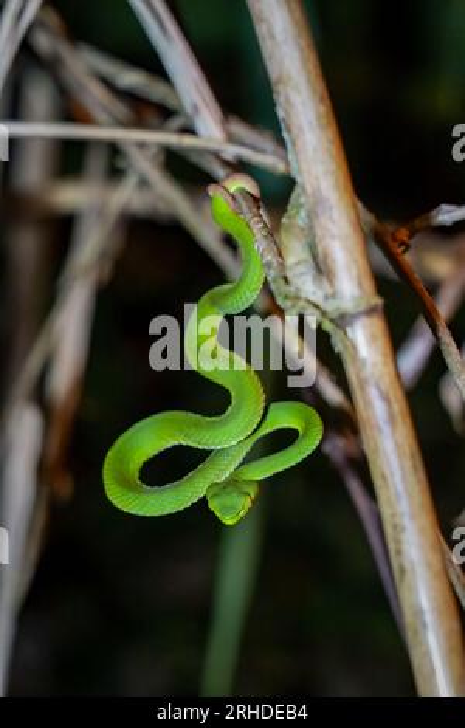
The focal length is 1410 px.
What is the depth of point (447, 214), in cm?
62.8
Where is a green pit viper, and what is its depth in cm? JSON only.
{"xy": [225, 426], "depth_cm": 59.8}
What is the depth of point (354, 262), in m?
0.61
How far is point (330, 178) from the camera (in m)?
0.61
